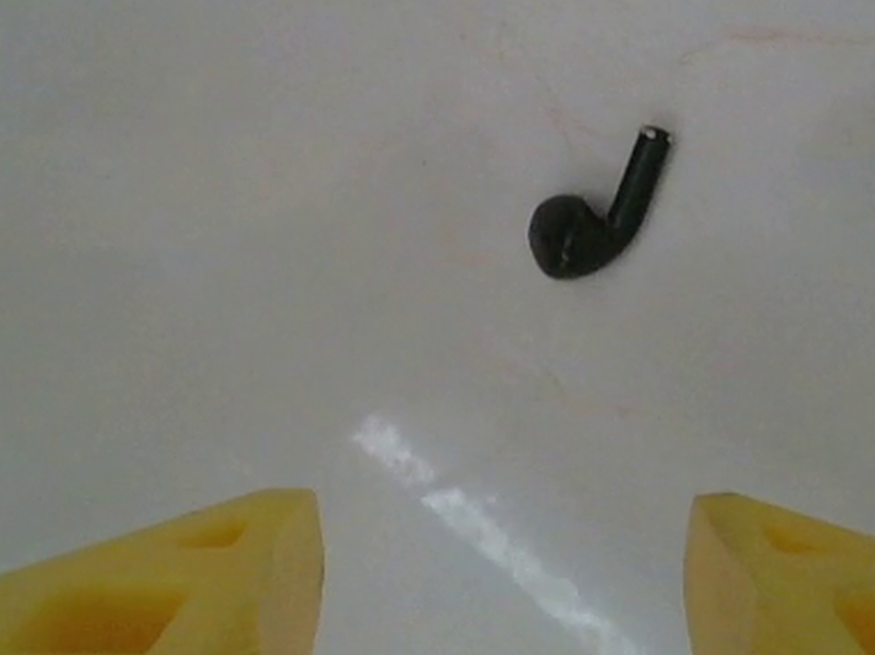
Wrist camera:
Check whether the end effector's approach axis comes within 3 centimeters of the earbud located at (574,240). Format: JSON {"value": true}
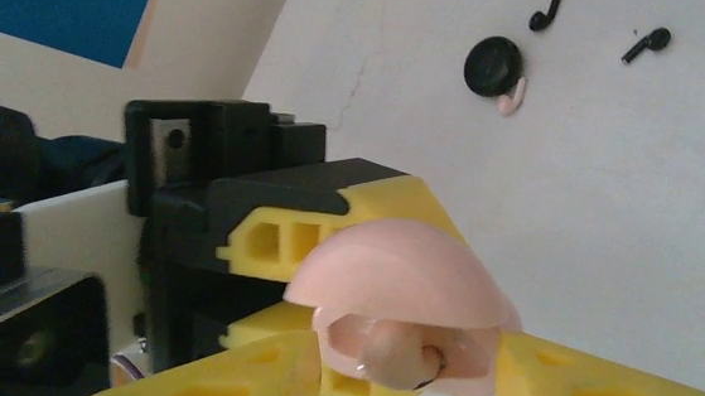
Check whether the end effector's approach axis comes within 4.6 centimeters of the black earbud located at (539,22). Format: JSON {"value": false}
